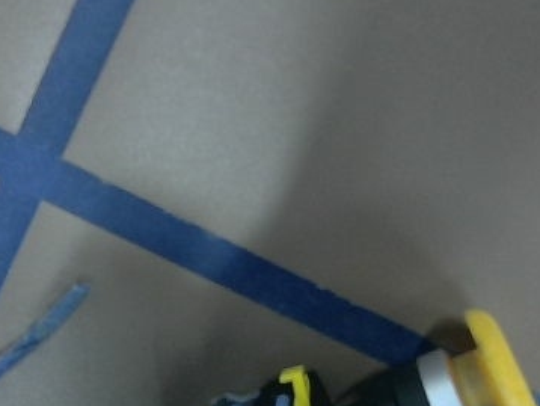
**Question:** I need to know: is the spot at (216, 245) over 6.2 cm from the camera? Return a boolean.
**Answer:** True

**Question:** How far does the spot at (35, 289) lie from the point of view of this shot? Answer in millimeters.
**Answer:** Approximately 155 mm.

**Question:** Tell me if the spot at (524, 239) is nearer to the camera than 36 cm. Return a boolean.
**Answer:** True

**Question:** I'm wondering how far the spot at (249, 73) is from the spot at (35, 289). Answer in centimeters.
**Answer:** They're about 6.6 cm apart.

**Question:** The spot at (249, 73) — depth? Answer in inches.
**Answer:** It's 5.6 in away.

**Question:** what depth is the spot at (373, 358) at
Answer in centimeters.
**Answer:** Roughly 15.9 cm.

